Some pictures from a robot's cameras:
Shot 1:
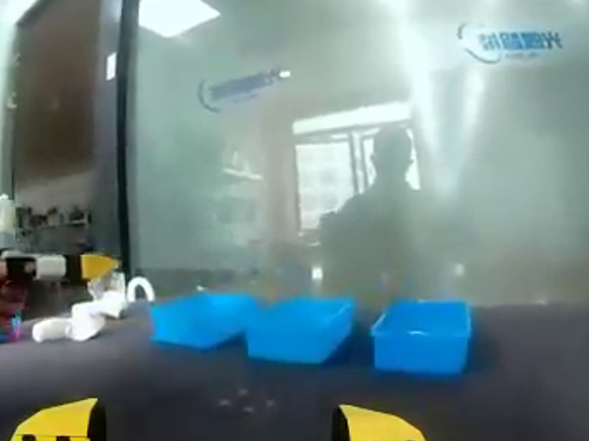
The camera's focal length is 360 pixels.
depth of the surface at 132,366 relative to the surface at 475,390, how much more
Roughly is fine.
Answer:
Roughly 100 mm.
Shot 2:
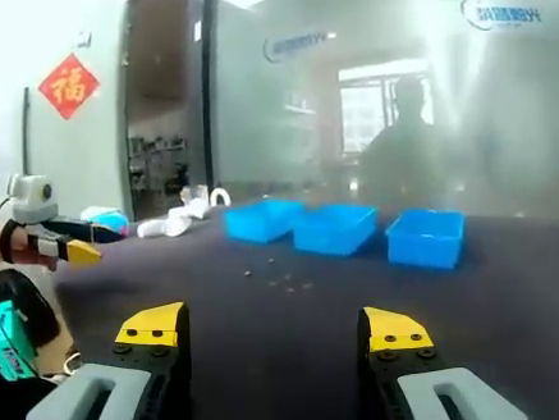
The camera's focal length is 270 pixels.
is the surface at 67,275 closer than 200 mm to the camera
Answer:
No.
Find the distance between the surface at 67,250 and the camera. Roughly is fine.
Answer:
Roughly 256 mm.
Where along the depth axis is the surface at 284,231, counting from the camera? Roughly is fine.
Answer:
Roughly 577 mm.
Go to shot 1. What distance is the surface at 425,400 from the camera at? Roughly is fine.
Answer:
Roughly 304 mm.
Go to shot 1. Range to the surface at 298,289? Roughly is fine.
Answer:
Roughly 784 mm.
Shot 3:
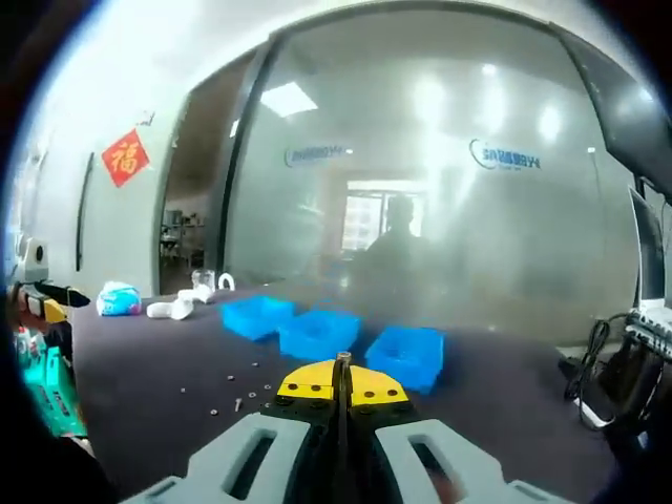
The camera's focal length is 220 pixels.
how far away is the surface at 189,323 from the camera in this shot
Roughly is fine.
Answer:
Roughly 412 mm.
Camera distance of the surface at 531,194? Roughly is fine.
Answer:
Roughly 461 mm.
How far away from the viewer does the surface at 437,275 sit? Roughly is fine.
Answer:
Roughly 579 mm.
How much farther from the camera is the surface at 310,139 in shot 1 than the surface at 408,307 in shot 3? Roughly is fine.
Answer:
154 mm.
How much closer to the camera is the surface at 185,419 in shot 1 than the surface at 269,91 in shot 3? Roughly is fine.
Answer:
512 mm.
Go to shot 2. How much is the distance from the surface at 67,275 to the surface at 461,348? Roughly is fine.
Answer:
Roughly 541 mm.
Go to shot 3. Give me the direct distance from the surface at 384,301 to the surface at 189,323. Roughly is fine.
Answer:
Roughly 530 mm.
